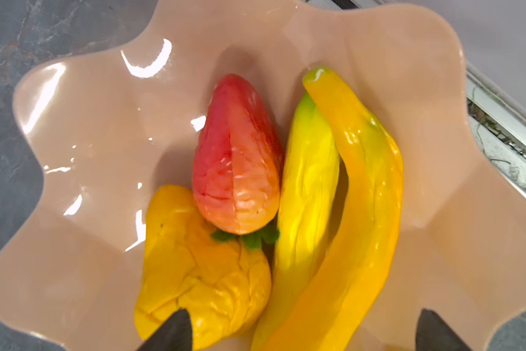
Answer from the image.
Sweeping your gaze from the left side of the picture, which of the long yellow banana or the red strawberry located at column 236, row 159 would you notice earlier? -> the red strawberry
Which horizontal direction in the image must a gripper holding the red strawberry located at column 236, row 159 go to deliver it to the long yellow banana, right or left? -> right
If pixel rows were numbered from the bottom of the photo upward, which of the red strawberry located at column 236, row 159 or the long yellow banana would sit on a lower-numbered row? -> the long yellow banana
